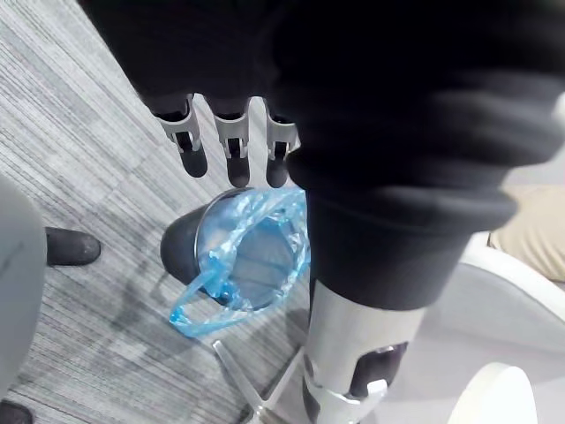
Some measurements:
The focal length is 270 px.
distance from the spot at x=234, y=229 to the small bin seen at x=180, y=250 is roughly 219 mm
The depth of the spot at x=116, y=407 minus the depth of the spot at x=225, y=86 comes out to 466 mm.
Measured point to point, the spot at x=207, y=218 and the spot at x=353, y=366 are 352 mm apart.
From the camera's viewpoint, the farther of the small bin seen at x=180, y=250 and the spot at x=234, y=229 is the small bin seen at x=180, y=250.
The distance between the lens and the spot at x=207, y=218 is 401 mm.
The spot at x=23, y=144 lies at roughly 451 mm from the camera.
